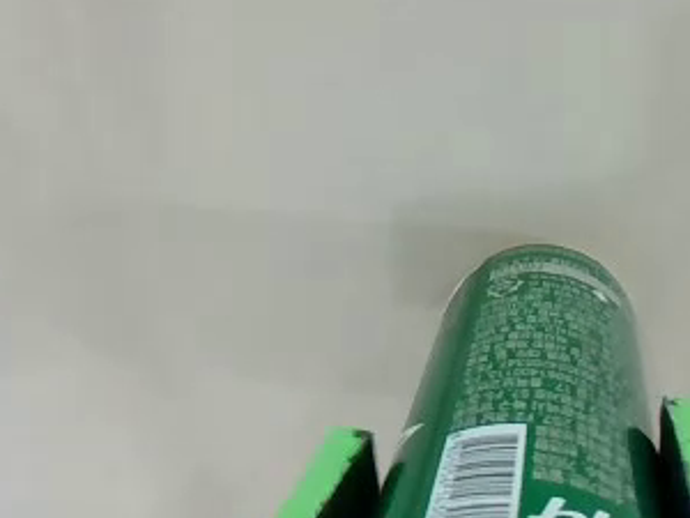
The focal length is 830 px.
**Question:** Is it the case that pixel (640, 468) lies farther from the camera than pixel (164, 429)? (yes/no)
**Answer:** No.

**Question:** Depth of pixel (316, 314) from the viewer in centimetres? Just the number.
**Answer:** 23.9

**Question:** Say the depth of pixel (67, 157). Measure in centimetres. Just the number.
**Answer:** 24.2

